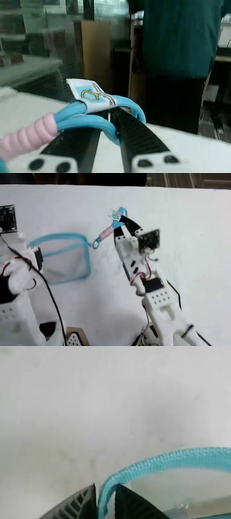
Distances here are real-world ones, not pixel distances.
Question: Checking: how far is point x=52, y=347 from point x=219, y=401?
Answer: approx 8.2 inches

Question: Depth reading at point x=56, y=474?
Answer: Depth: 11.6 inches.

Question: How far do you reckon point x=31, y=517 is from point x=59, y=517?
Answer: My estimate is 8.1 inches.

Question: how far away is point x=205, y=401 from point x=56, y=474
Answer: It comes to 7.6 inches.

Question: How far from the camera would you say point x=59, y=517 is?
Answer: Around 4.0 inches.

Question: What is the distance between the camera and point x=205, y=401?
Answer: Somewhere near 12.6 inches.

